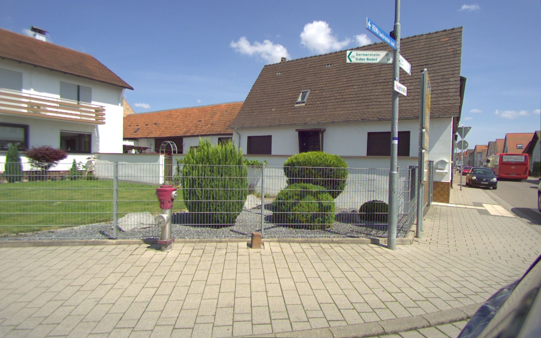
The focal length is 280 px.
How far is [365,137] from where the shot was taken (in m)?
13.1

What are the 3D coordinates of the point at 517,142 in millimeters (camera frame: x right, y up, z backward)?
(56167, 4903, -62705)

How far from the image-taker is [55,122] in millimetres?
16416

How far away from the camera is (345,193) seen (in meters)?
8.65

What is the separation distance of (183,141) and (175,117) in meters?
4.15

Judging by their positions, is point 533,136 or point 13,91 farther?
point 533,136

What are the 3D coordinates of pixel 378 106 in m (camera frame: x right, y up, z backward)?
(5.19, 2.65, -13.01)

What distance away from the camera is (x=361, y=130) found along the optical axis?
1314 cm

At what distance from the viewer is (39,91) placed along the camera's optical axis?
51.6 ft

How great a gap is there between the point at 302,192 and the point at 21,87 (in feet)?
56.8

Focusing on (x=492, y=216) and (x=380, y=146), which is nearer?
(x=492, y=216)

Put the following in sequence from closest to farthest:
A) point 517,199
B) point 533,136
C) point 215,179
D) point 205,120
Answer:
1. point 215,179
2. point 517,199
3. point 205,120
4. point 533,136

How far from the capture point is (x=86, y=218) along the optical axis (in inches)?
234

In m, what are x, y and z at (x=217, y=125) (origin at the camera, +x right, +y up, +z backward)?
(-3.97, 3.07, -22.39)

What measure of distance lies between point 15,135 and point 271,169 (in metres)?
14.5

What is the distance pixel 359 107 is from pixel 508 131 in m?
73.1

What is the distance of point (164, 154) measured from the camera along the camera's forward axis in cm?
1565

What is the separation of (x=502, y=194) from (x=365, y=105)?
897 cm

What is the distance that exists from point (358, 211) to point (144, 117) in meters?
27.9

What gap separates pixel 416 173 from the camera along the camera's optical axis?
6.36 meters

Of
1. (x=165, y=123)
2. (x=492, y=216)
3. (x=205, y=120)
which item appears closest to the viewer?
(x=492, y=216)

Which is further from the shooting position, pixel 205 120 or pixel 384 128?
pixel 205 120

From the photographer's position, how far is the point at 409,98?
1259 centimetres
